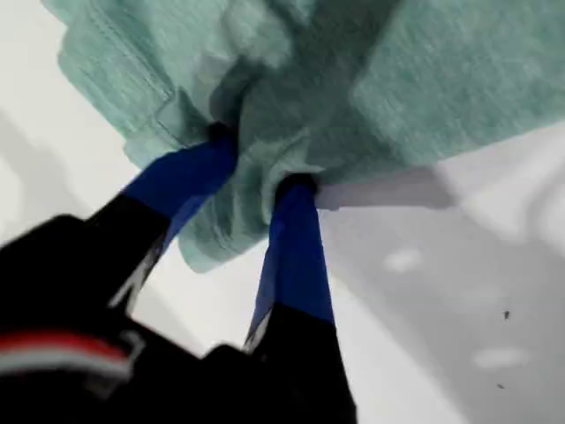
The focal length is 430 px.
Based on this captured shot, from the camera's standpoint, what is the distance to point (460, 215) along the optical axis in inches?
4.45

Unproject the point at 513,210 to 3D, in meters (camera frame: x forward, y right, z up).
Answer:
(0.107, 0.057, 0.001)

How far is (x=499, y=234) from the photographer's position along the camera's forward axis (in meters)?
0.111

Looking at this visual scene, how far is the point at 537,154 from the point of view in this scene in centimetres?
9.9

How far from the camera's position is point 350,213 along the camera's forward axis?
128mm

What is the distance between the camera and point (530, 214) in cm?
10.5

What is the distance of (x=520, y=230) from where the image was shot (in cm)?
10.8

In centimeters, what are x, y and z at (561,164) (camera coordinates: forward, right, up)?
(9.8, 6.3, 1.1)

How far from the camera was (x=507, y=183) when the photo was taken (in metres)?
0.105

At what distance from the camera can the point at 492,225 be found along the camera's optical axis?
11.1 cm

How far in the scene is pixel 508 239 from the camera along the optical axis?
111mm
